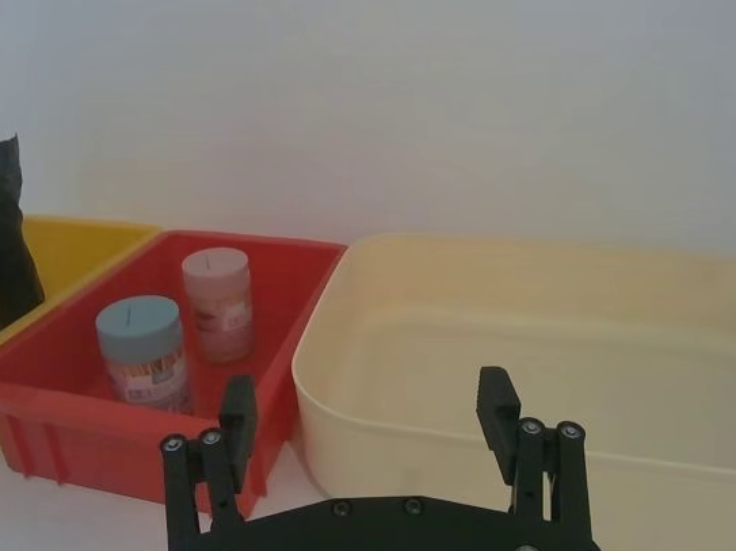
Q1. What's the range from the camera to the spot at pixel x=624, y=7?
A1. 375 mm

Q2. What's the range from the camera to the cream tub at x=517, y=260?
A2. 447 mm

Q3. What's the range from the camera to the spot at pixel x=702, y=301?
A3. 421 mm

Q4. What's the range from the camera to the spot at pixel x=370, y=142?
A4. 469 mm

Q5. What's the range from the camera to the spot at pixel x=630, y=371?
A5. 399 mm

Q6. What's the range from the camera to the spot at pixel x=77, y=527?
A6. 284 mm

